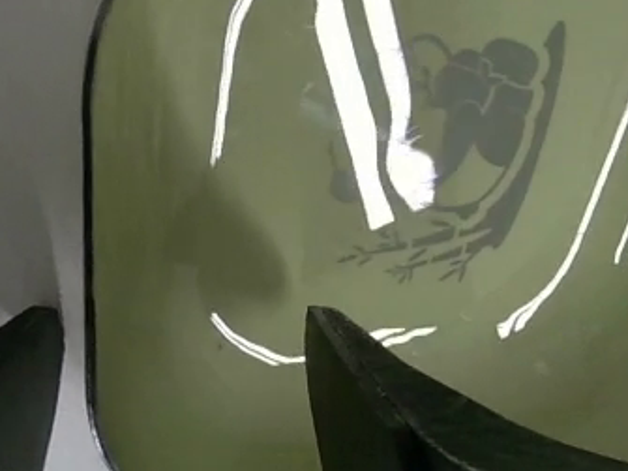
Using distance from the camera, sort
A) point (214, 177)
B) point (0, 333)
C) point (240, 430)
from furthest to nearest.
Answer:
1. point (240, 430)
2. point (214, 177)
3. point (0, 333)

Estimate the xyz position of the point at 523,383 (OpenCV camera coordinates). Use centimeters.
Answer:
(5.0, 3.6, 18.5)

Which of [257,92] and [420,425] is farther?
[257,92]

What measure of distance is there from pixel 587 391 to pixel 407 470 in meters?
0.12

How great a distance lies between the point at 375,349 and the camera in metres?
0.12

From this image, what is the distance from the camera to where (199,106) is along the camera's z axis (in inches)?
5.08

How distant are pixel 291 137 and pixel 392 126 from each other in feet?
0.07

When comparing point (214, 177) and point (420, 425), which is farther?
point (214, 177)

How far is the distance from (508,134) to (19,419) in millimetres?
109

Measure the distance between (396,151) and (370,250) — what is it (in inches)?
0.90

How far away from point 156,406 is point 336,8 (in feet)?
0.28

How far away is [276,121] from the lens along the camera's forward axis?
13.7 cm

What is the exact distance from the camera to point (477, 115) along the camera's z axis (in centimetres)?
15.2

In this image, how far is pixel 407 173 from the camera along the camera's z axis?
0.502ft

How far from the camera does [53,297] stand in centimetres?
14.0

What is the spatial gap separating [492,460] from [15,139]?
92 mm

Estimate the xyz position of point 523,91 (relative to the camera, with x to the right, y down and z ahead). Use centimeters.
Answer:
(4.1, -2.9, 15.2)

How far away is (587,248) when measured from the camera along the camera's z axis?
0.586 ft

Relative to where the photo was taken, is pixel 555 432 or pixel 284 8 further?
pixel 555 432

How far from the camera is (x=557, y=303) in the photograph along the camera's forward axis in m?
0.18

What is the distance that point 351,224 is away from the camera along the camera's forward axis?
0.508 ft

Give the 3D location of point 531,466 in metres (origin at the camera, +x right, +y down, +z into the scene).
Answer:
(0.020, 0.022, 0.073)

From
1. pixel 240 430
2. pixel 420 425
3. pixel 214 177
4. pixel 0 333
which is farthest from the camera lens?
pixel 240 430
